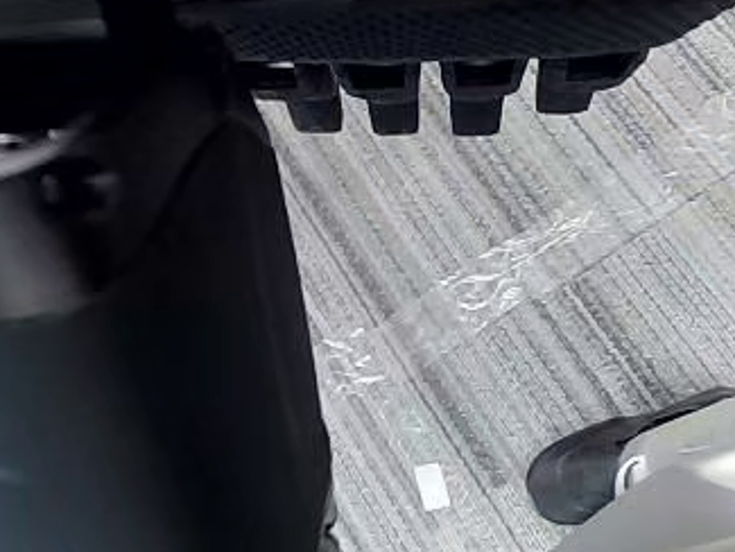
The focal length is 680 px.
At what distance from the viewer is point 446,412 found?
611 millimetres

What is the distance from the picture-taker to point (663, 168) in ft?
1.884

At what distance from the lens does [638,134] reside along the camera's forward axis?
58.2 centimetres

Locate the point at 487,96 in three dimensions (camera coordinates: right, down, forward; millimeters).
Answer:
(21, -31, 116)

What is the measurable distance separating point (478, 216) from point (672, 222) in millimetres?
167

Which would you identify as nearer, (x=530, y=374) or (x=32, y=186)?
(x=32, y=186)

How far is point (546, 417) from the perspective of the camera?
1.926ft

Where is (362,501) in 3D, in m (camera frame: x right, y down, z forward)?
(-0.003, 0.200, 0.626)

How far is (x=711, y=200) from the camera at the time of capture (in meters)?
0.560

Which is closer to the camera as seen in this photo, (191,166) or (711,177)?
(191,166)

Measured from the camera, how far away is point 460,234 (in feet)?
2.038

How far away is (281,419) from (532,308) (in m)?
0.555

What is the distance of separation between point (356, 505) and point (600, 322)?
0.271 metres

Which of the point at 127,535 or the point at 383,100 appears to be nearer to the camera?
the point at 127,535

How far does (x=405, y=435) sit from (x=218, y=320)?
58.3 centimetres

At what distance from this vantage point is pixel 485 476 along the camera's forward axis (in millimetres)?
597

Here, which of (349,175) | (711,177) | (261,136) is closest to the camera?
(261,136)

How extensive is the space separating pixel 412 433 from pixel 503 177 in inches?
9.65

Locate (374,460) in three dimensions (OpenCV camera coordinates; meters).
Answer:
(0.007, 0.165, 0.626)

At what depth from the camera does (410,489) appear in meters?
0.615

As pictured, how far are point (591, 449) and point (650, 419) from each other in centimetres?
5.5

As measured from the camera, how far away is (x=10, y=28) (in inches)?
1.88

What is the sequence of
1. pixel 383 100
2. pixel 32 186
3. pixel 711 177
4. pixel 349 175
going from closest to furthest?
pixel 32 186 → pixel 383 100 → pixel 711 177 → pixel 349 175
